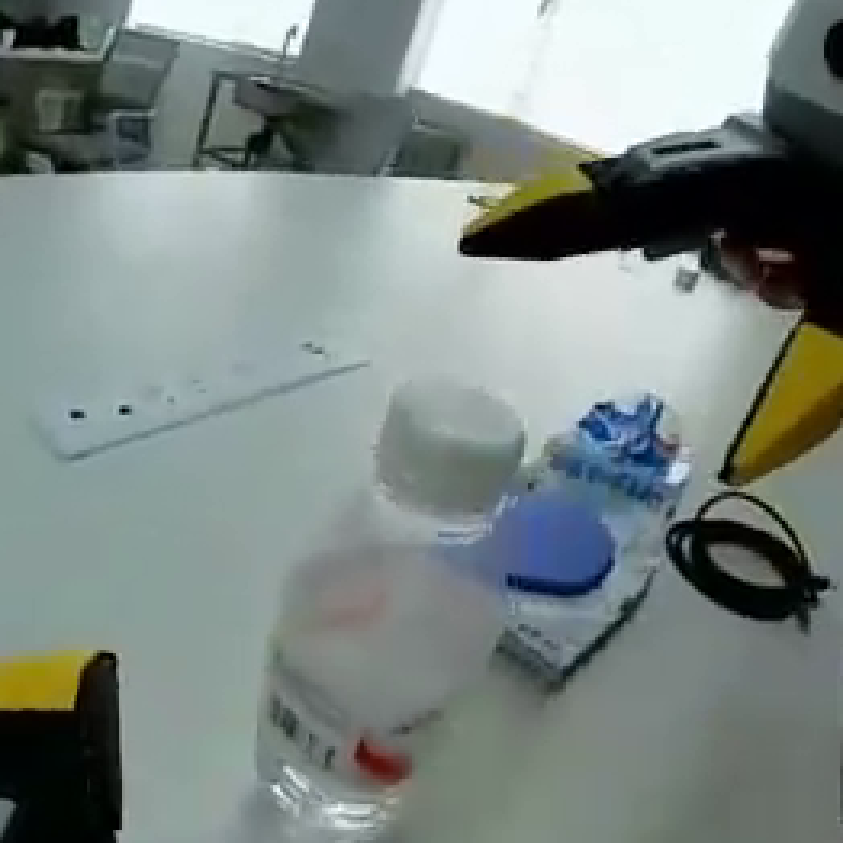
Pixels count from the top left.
Operator: To push the power strip off the farther of the photo's left and right edges, which side of it do I poke, left or right?
Robot: left
Operator: If the power strip and the white cap @ (452, 445) swapped places, would the power strip look smaller to the camera afterward?
Robot: no
Operator: Turn this picture upside down. Is the white cap @ (452, 445) then on the right or left of the power strip?
Robot: left
Operator: To describe the white cap @ (452, 445) compared to the bottle @ (394, 606) in real life, which word is inaccurate, smaller or bigger?
Robot: bigger
Operator: When packing a bag, which of the bottle @ (394, 606) or the white cap @ (452, 445) is the bulkier item to fit in?
Robot: the bottle
Operator: Trimming the image upward from its lower edge, which of the white cap @ (452, 445) or the bottle @ (394, 606) is the last to be trimmed off?
Robot: the white cap
